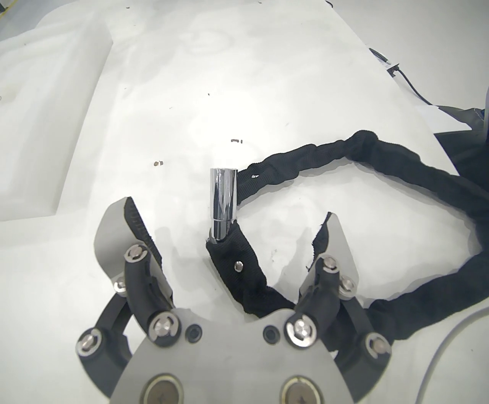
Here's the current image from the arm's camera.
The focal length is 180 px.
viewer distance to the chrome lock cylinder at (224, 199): 0.120 meters
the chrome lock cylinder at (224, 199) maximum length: 0.047 meters
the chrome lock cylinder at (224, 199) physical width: 0.018 meters
